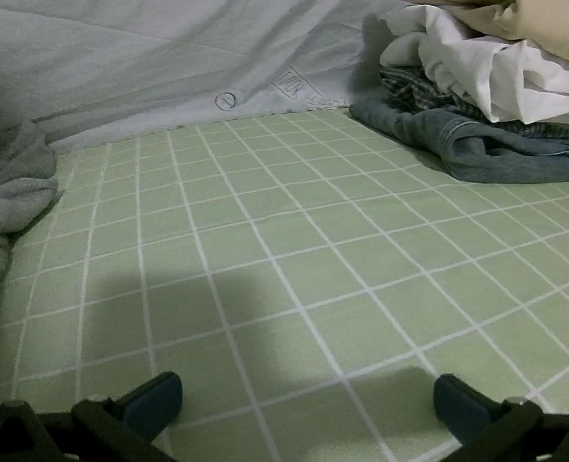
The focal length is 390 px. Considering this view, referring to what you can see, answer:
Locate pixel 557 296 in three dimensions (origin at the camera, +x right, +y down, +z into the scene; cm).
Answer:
(15.9, 3.4, 18.4)

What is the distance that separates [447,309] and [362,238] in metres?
0.075

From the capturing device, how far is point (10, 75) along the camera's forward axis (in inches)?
13.80

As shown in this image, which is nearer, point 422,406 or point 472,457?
point 472,457

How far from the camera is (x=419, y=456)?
11.4 cm

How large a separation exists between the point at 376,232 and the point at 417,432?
0.142 meters

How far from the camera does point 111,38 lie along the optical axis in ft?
1.280

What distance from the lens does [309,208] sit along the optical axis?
27.4 cm

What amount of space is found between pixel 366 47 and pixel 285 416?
21.91 inches

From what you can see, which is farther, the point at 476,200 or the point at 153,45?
the point at 153,45

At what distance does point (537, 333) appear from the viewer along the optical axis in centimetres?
16.1

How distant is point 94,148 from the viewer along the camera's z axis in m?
0.448

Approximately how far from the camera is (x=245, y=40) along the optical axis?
47.1 centimetres

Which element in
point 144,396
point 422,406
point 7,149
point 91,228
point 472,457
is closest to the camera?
point 472,457

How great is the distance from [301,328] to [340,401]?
0.044 m

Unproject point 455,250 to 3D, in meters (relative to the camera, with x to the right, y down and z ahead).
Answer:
(0.106, 0.010, 0.226)

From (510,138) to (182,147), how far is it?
0.332m

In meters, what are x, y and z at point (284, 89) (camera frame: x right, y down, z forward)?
(-0.003, -0.208, 0.545)

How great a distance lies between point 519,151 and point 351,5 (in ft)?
1.078

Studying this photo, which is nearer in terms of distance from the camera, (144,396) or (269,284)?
(144,396)

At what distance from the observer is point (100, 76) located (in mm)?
415

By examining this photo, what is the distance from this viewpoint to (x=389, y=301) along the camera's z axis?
187 mm

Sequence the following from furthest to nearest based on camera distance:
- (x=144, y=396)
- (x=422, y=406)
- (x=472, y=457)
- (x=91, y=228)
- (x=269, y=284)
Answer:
1. (x=91, y=228)
2. (x=269, y=284)
3. (x=422, y=406)
4. (x=144, y=396)
5. (x=472, y=457)
